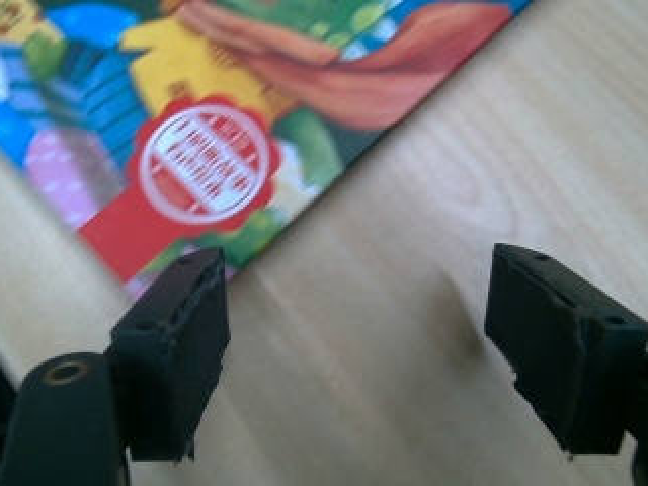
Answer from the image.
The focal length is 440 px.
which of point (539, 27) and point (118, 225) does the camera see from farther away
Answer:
Point (539, 27).
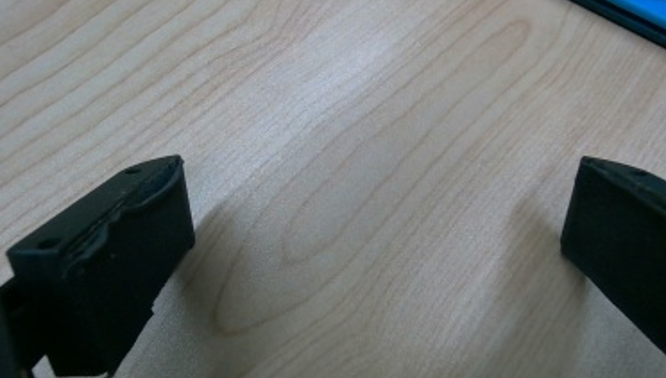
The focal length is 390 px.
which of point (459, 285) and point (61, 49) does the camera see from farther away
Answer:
Point (61, 49).
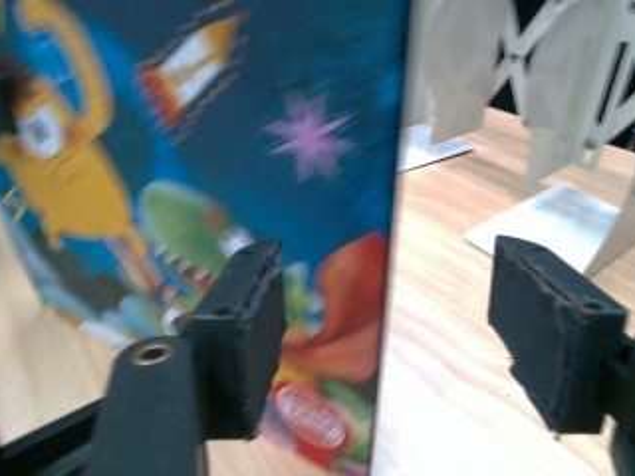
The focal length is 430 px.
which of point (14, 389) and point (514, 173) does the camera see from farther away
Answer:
Point (514, 173).
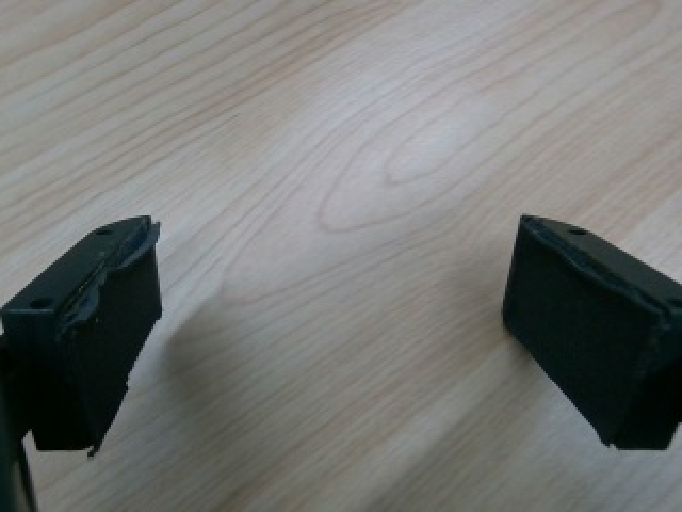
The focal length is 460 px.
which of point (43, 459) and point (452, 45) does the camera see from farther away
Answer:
Point (452, 45).
